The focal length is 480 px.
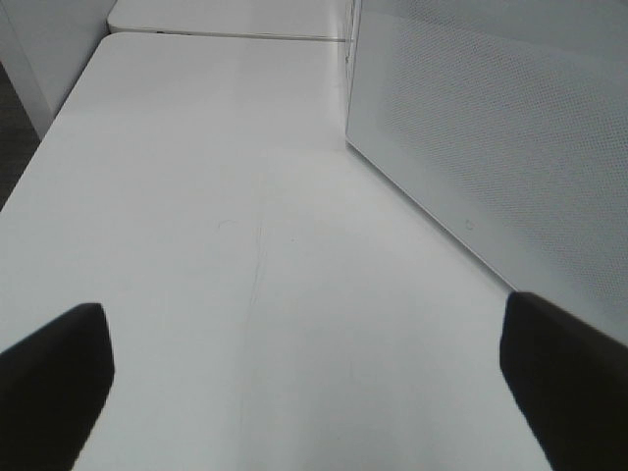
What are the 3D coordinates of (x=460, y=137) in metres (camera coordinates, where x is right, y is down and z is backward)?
(0.118, -0.061, -0.387)

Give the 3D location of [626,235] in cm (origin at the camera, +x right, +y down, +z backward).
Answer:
(19.4, 1.3, -30.3)

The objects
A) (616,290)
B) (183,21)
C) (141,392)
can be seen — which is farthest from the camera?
(183,21)

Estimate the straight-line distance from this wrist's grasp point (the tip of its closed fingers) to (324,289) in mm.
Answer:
296

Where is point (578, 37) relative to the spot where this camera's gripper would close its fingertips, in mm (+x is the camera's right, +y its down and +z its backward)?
(151, -132, -157)

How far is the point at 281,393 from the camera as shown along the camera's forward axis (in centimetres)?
35.5

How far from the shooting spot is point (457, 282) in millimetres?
424

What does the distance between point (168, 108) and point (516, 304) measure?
0.537 m

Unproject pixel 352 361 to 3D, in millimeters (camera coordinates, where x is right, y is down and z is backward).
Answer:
(31, 113, -373)

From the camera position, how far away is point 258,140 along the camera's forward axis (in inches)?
21.46

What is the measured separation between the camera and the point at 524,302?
11.2 cm

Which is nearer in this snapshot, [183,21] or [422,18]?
[422,18]

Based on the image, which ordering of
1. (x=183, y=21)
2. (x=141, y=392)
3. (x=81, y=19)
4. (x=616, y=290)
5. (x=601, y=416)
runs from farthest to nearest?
(x=183, y=21), (x=81, y=19), (x=141, y=392), (x=616, y=290), (x=601, y=416)

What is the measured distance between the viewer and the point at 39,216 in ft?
1.519

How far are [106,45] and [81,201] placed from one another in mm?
298

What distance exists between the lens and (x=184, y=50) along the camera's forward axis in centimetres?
66.8

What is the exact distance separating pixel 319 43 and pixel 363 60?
0.859 ft

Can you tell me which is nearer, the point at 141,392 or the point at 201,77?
the point at 141,392

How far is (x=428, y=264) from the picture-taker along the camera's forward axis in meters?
0.436

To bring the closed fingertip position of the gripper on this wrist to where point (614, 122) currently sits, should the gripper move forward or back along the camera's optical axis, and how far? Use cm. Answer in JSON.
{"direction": "forward", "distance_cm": 15.9}

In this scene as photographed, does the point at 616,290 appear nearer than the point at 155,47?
Yes

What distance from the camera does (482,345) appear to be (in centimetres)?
38.4

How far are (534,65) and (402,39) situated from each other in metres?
0.121

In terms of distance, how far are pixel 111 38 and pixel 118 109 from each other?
0.169 metres

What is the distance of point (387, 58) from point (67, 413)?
38.5cm

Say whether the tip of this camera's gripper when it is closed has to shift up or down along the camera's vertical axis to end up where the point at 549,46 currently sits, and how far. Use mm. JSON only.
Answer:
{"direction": "up", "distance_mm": 133}

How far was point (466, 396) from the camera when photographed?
357 millimetres
